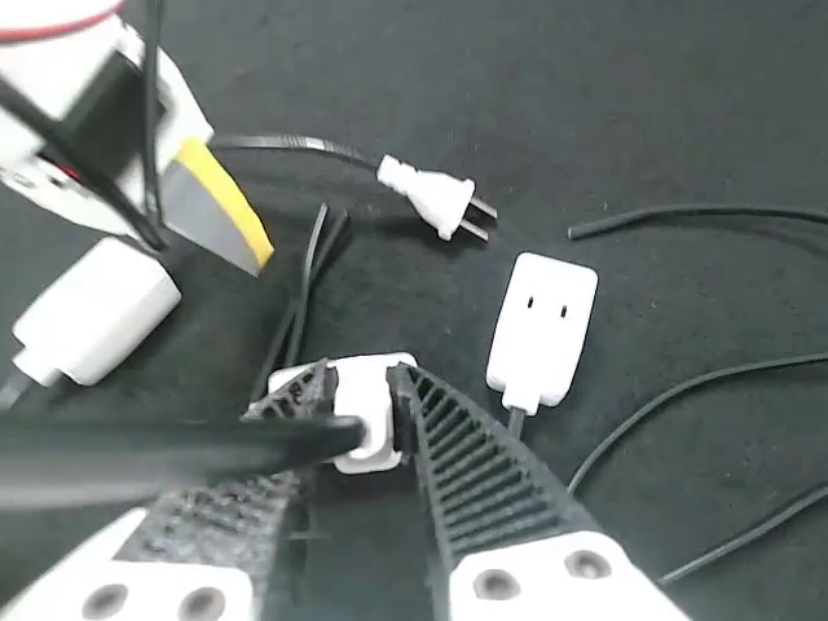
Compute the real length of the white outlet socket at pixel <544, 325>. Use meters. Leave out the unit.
0.055
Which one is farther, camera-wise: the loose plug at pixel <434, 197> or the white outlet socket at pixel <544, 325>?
loose plug
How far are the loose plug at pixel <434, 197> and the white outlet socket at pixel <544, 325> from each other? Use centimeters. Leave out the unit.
7.0
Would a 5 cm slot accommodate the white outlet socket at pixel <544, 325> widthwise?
Yes
